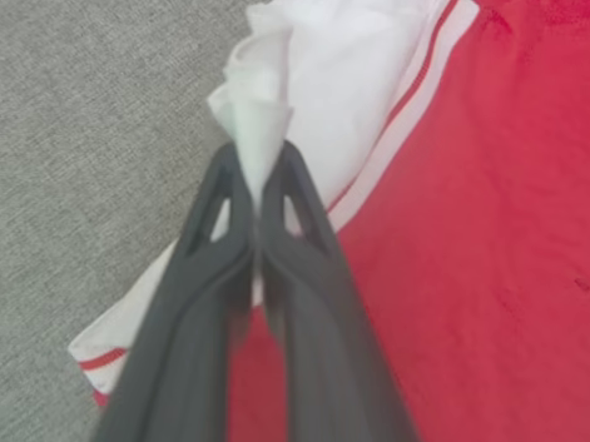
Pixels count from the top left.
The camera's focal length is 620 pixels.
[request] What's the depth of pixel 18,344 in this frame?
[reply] ~19.5 cm.
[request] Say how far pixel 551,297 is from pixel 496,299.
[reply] ~1.7 cm.
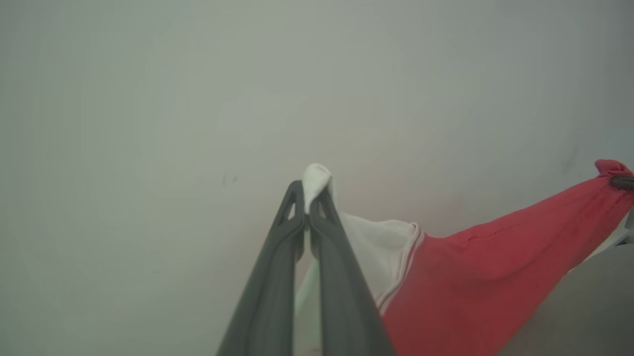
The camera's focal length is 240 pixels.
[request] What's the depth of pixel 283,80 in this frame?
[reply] ~32.2 cm.
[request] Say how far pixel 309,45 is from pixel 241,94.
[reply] ~11.1 cm.
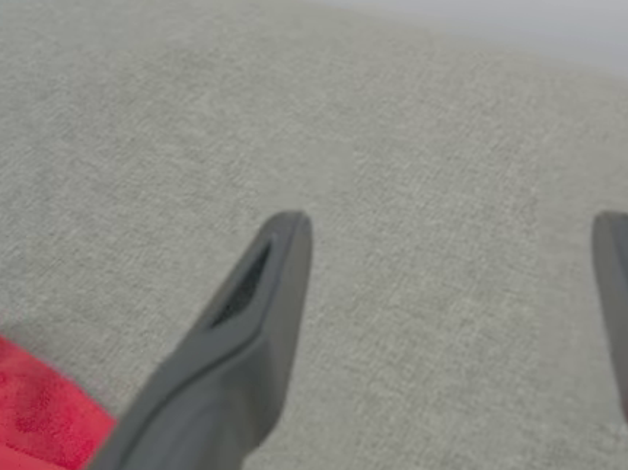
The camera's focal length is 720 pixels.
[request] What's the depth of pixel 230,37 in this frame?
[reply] ~45.0 cm.
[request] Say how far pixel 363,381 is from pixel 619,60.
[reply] ~43.0 cm.
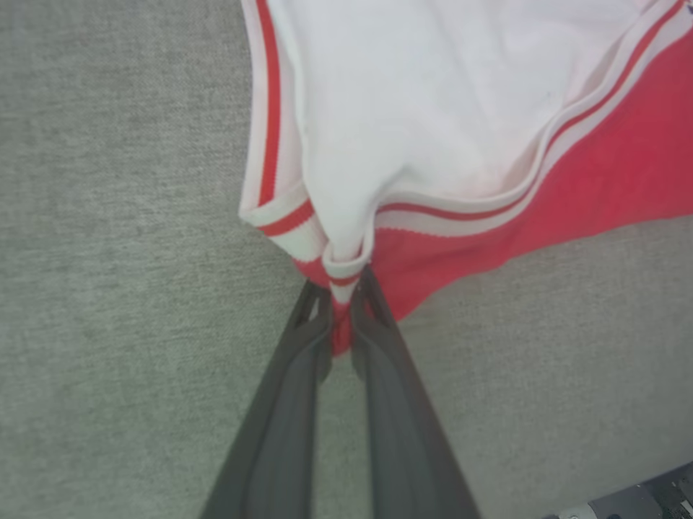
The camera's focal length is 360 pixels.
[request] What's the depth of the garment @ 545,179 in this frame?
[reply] ~11.4 cm.
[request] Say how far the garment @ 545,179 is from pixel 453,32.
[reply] ~5.6 cm.
